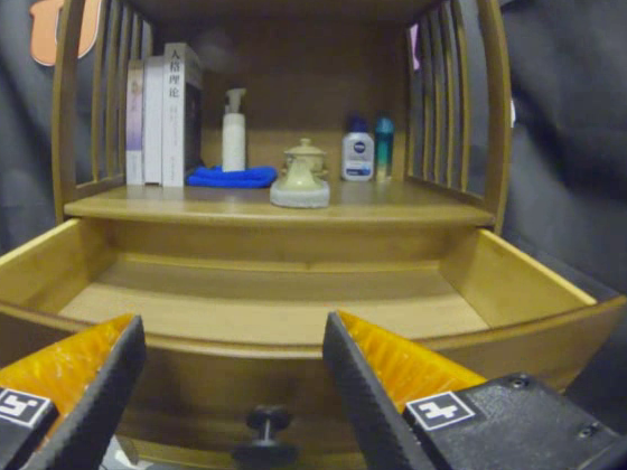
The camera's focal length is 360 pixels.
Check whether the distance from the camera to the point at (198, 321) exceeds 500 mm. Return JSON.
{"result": false}

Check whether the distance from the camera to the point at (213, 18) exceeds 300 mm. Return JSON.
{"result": true}

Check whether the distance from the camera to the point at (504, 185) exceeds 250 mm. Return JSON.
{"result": true}

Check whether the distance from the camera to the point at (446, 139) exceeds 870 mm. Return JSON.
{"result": false}

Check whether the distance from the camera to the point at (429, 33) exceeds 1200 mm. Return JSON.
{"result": false}

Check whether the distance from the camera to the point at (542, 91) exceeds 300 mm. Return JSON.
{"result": true}

